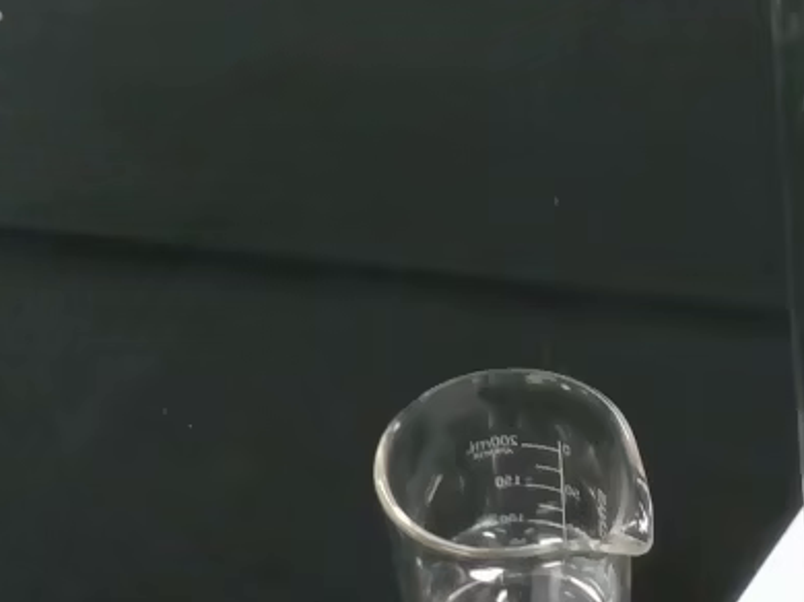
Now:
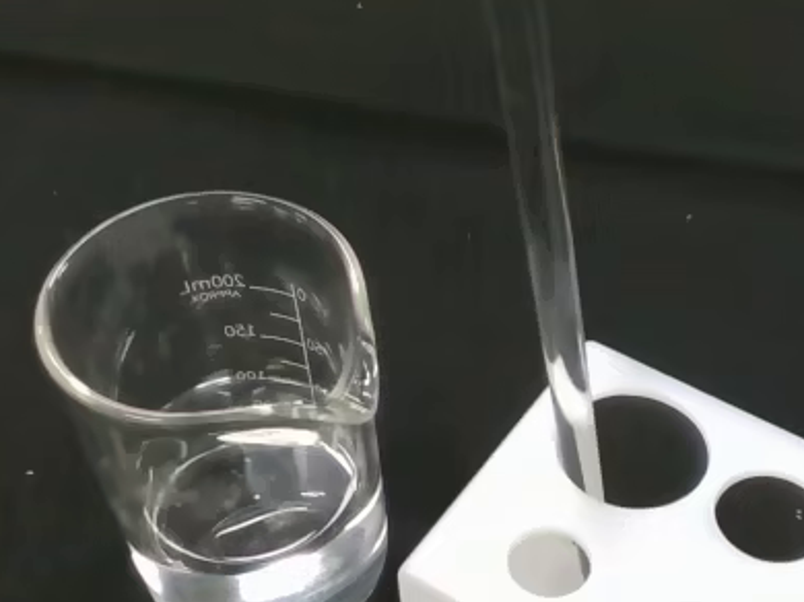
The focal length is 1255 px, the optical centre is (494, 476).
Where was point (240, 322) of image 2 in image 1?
[509, 474]
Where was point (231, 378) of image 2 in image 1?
[496, 521]
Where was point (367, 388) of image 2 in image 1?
[644, 524]
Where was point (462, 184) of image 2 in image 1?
[661, 348]
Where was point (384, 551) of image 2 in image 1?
out of view
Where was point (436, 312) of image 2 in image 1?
[648, 459]
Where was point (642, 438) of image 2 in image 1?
out of view
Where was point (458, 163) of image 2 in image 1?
[656, 330]
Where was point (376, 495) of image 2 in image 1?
out of view
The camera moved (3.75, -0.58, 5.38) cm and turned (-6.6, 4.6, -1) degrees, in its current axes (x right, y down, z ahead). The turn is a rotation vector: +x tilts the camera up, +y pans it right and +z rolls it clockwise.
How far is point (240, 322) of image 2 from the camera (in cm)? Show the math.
Same point in image 1: (509, 474)
Lens distortion: small
With the camera's turn undone = (509, 474) rotated by (6.6, -4.6, 1) degrees = (409, 328)
Disparity in x = 409 − 240 = 169 px
Pixels from centre = 409 − 494 = -85 px
Depth = (focal length × move right − pixels from centre × move ahead) ÷ disparity = (1255 × 3.75 − (-85) × 5.38) ÷ 169 = (4706.25 − (-457.3)) ÷ 169 = 5163.55 ÷ 169 = 30.6 cm
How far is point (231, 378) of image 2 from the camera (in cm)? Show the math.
Same point in image 1: (496, 521)
Lens distortion: small
With the camera's turn undone = (496, 521) rotated by (6.6, -4.6, 1) degrees = (395, 375)
Disparity in x = 395 − 231 = 164 px
Pixels from centre = 395 − 494 = -99 px
Depth = (focal length × move right − pixels from centre × move ahead) ÷ disparity = (1255 × 3.75 − (-99) × 5.38) ÷ 164 = (4706.25 − (-532.62)) ÷ 164 = 5238.87 ÷ 164 = 31.9 cm
